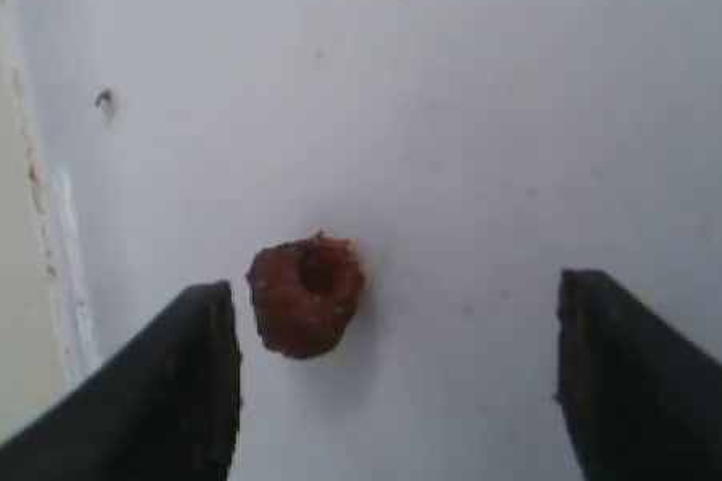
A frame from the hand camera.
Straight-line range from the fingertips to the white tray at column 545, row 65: 2.2 inches.
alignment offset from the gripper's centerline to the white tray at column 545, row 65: 1.1 inches to the right, 1.3 inches up.
